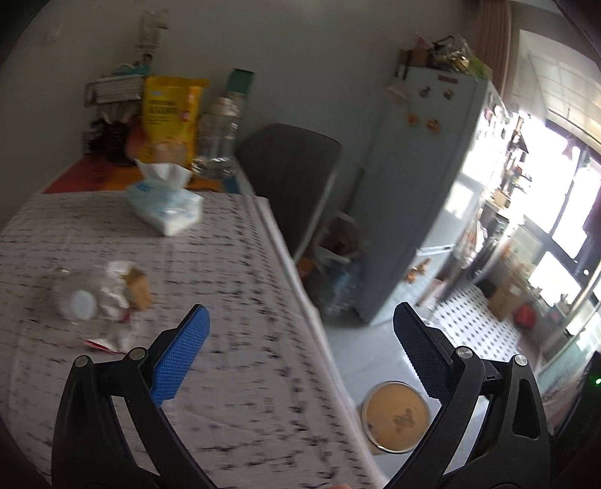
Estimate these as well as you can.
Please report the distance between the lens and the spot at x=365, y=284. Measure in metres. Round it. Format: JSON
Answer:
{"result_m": 1.27}
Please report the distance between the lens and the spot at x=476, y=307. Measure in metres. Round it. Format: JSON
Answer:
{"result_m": 1.74}
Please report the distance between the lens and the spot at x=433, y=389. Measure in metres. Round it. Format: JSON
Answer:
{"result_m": 0.06}
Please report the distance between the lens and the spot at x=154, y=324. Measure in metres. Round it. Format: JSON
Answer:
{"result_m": 0.22}
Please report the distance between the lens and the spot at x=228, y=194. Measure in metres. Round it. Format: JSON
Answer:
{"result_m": 0.55}
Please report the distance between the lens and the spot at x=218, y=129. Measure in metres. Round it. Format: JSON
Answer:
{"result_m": 0.55}
